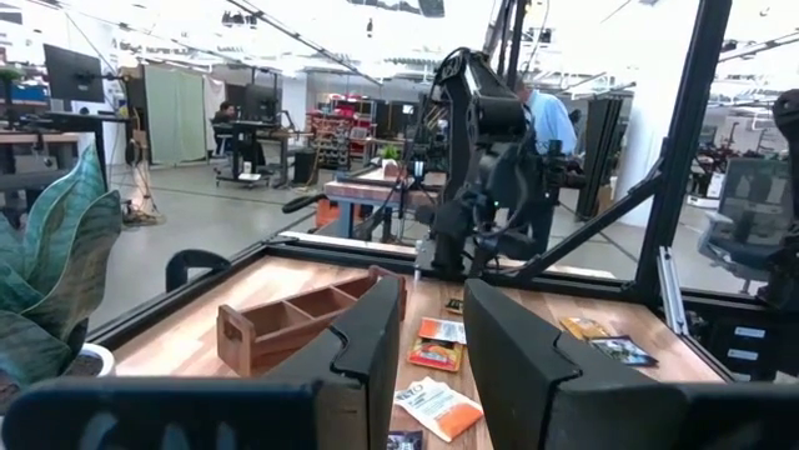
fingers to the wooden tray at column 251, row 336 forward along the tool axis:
26 cm.
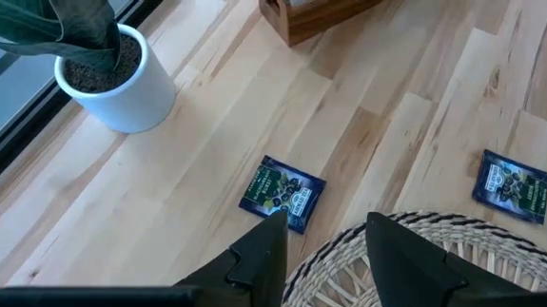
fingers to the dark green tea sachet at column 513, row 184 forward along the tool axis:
22 cm.
